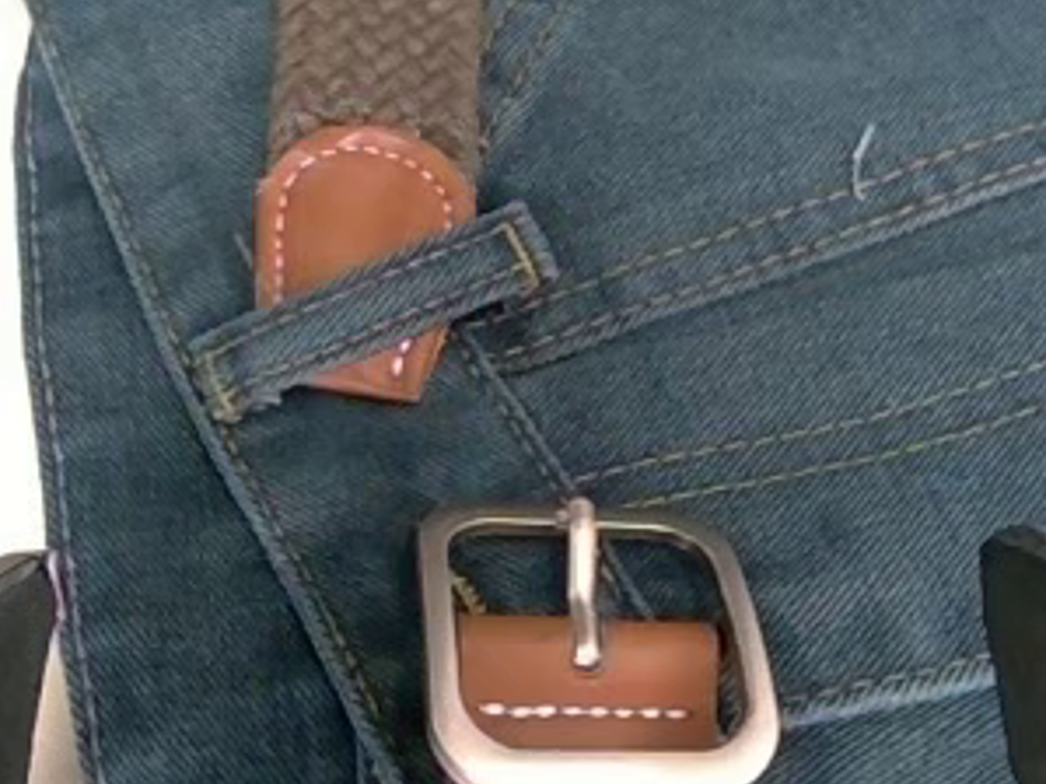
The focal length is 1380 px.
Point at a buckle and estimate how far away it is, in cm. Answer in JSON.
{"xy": [488, 771], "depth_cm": 14.0}
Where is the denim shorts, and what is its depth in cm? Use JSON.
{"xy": [1040, 89], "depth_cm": 19.3}
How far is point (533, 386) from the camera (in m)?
0.180
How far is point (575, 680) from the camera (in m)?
0.151
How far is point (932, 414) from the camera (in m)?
0.178
